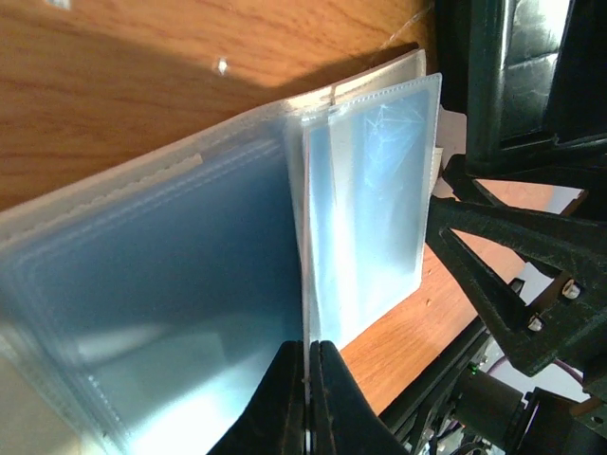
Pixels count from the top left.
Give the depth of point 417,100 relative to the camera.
0.121 m
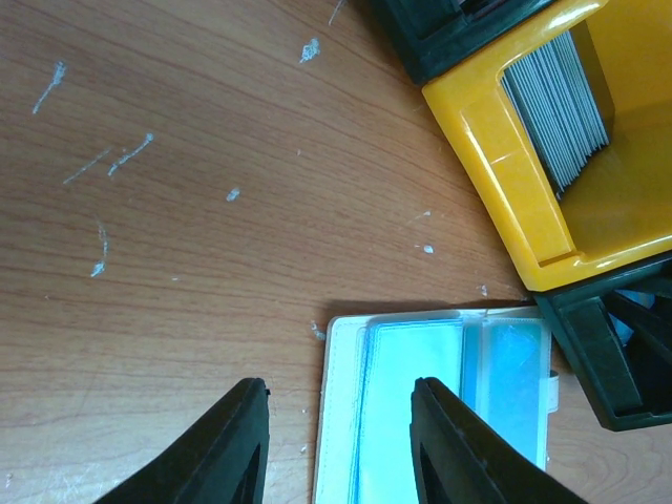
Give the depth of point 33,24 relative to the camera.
0.128 m
